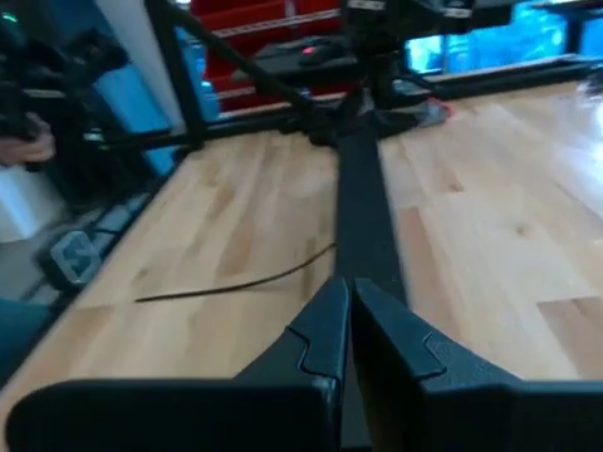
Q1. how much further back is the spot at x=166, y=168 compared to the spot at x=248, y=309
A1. 346 mm.

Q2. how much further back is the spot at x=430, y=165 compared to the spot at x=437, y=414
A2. 463 mm.

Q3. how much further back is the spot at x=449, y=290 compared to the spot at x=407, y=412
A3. 256 mm.

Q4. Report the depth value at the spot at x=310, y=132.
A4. 669 mm.

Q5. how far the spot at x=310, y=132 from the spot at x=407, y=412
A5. 635 mm.

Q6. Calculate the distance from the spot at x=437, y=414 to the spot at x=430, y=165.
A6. 496 mm.

